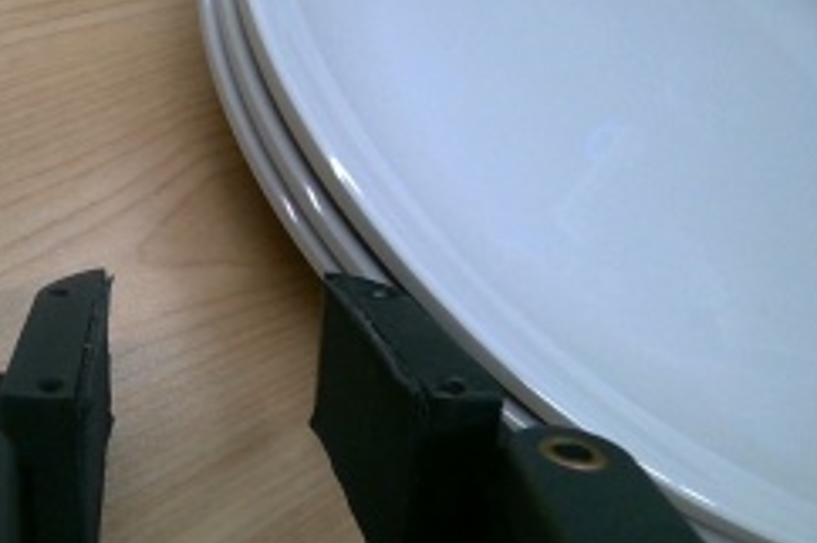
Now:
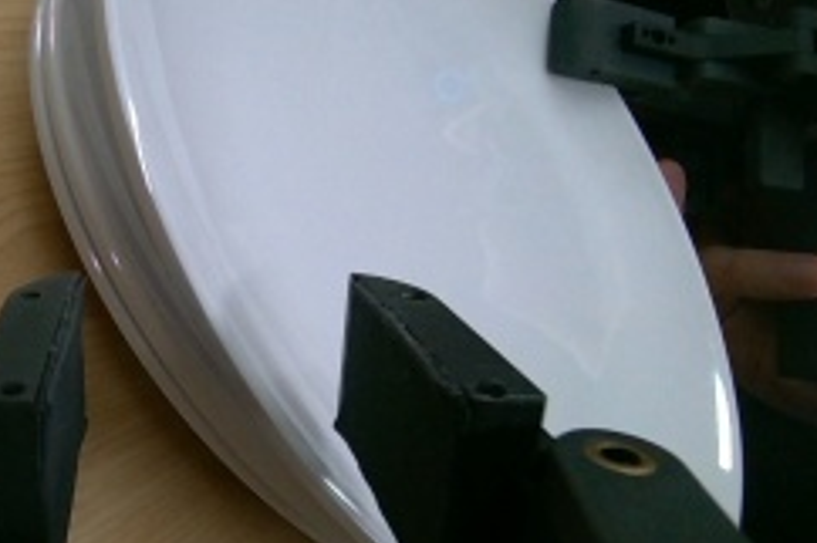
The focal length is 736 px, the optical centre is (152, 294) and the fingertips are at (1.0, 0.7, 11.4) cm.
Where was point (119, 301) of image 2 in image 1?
[314, 241]
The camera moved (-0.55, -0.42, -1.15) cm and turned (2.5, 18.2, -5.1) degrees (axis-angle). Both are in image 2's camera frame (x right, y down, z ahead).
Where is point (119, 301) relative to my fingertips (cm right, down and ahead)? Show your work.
In image 1: (314, 241)
Lens distortion: small
Without the rotation = (314, 241) rotated by (-2.5, -18.2, 5.1) degrees = (80, 278)
Shift in x = 80 − 119 = -39 px
Pixels from centre = 80 − 152 = -72 px
Depth = (focal length × move right − pixels from centre × move ahead) ÷ shift = (736 × (-0.55) − (-72) × (-1.15)) ÷ (-39) = (-404.8 − 82.8) ÷ (-39) = -487.6 ÷ (-39) = 12.5 cm
Right of the camera = (x − centre x) × depth ÷ focal length = (119 − 152) × 12.5 ÷ 736 = -0.6 cm
Down from the camera = (y − centre y) × depth ÷ focal length = (301 − 294) × 12.5 ÷ 736 = 0.1 cm
Offset = (right, down, depth) − fingertips = (-0.6, 0.1, 12.5) − (1.0, 0.7, 11.4) = (-1.6, -0.6, 1.1) cm
Would the fingertips close on that exact spot? maybe
